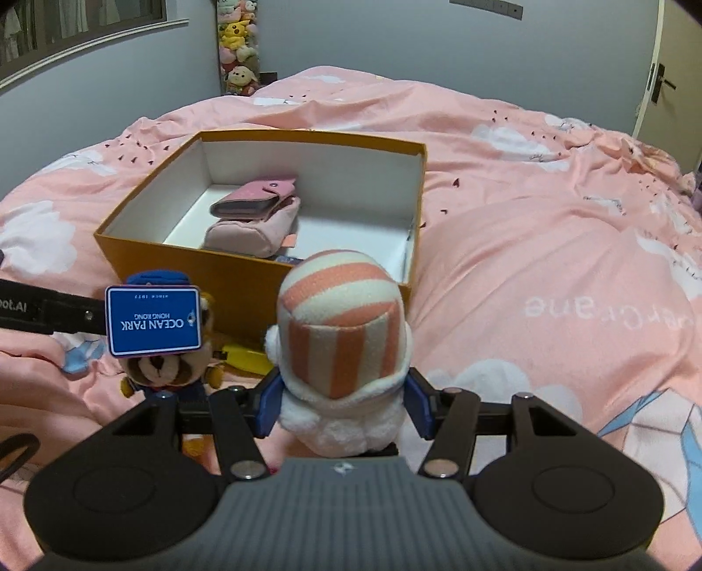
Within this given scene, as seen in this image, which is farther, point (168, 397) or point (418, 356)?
point (418, 356)

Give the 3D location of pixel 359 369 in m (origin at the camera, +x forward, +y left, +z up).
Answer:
(0.106, -0.004, -0.024)

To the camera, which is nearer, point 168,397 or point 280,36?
point 168,397

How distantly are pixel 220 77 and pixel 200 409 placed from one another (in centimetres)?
227.8

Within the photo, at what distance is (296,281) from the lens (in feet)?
0.356

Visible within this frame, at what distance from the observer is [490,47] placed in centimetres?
127.9

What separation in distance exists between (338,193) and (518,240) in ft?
0.751

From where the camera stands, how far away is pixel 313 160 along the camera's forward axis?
0.370 m

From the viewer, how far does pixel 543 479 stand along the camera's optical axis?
48mm

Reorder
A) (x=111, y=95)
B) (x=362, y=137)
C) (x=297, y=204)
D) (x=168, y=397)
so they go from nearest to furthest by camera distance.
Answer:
(x=168, y=397) → (x=362, y=137) → (x=297, y=204) → (x=111, y=95)

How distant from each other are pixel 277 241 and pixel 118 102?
152.9 centimetres

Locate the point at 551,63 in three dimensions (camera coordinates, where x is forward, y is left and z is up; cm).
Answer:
(118.8, -111.3, 126.7)

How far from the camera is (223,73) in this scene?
1627mm

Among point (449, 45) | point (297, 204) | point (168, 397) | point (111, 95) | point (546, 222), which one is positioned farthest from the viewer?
point (449, 45)

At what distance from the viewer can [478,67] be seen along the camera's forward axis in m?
1.387

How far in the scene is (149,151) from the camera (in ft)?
1.718

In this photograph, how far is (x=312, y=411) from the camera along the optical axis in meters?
0.117

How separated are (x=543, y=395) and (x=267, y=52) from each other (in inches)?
88.94

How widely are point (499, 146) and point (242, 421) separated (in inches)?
26.26

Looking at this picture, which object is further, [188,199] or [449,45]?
[449,45]

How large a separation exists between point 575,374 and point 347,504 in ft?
0.492

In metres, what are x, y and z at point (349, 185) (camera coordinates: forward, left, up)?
(0.388, -0.003, 0.136)

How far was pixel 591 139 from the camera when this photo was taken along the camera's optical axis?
69.8 centimetres
